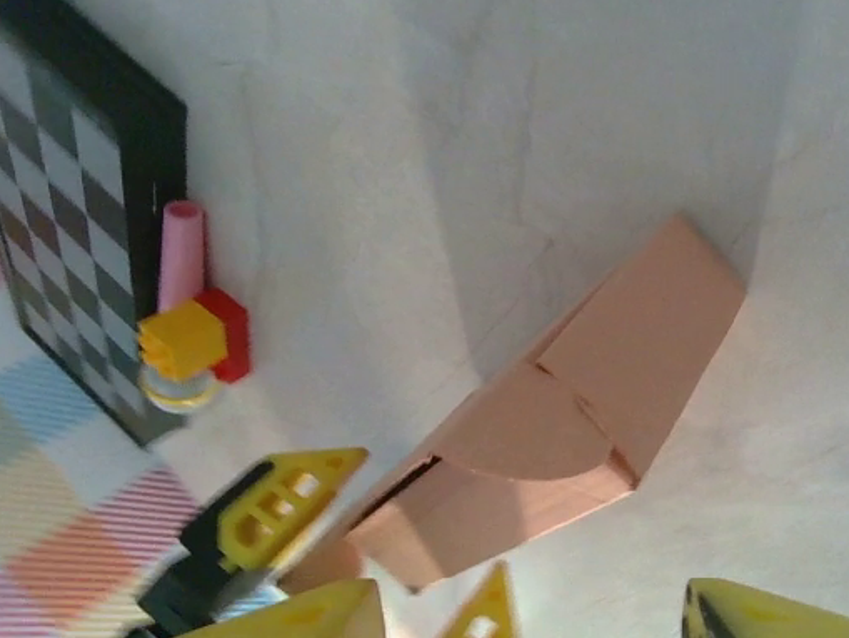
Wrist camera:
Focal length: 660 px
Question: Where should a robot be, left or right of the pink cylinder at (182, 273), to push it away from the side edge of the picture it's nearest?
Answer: left

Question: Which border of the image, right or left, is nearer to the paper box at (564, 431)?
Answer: right

